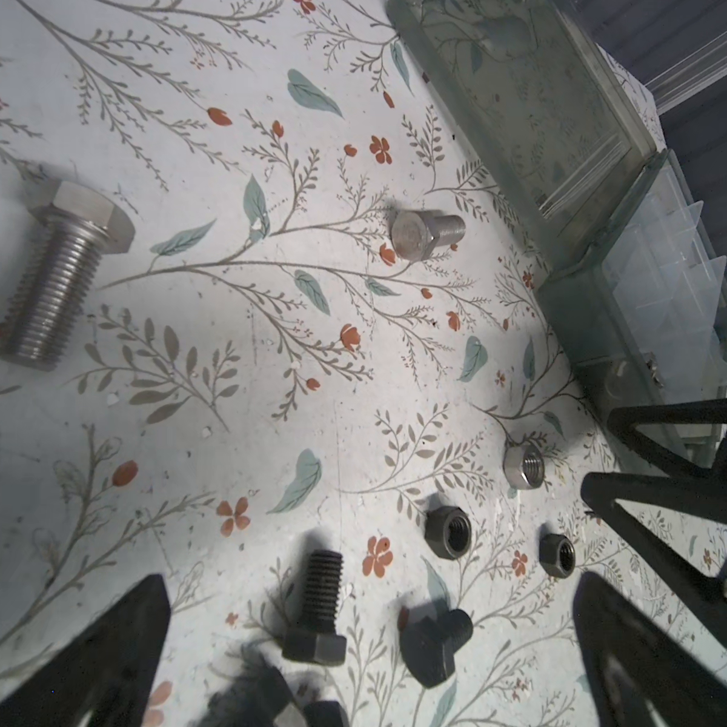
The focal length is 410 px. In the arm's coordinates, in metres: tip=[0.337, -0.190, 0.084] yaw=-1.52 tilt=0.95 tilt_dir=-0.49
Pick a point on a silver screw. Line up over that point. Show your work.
Silver screw: pixel (89, 225)
Spot straight below the gripper: (254, 564)
Error right in the picture ≈ -0.067 m
Error up in the picture ≈ 0.093 m
Picture right, in the arm's axes = (cos(yaw), sin(yaw)) = (cos(-1.52), sin(-1.52)) = (0.051, -0.999)
Picture up, in the arm's axes = (-sin(yaw), cos(yaw)) = (0.999, 0.051)
Move = error right × picture right + error up × picture up = -0.067 × (0.051, -0.999) + 0.093 × (0.999, 0.051) = (0.089, 0.072) m
New position = tip + move = (0.337, -0.190) + (0.089, 0.072) = (0.426, -0.118) m
Distance to move = √(0.089² + 0.072²) = 0.114 m
Lined up before moving (within 0.02 m)? 0.114 ≥ 0.02, so no
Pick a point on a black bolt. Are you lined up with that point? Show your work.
Black bolt: pixel (315, 644)
Spot straight below the gripper: (254, 564)
Error right in the picture ≈ 0.015 m
Error up in the picture ≈ -0.022 m
Picture right, in the arm's axes = (cos(yaw), sin(yaw)) = (cos(-1.52), sin(-1.52)) = (0.051, -0.999)
Picture up, in the arm's axes = (-sin(yaw), cos(yaw)) = (0.999, 0.051)
Move = error right × picture right + error up × picture up = 0.015 × (0.051, -0.999) + (-0.022) × (0.999, 0.051) = (-0.021, -0.016) m
New position = tip + move = (0.337, -0.190) + (-0.021, -0.016) = (0.316, -0.206) m
Distance to move = √((-0.021)² + (-0.016)²) = 0.026 m
Lined up (within 0.02 m)? 0.026 ≥ 0.02, so no
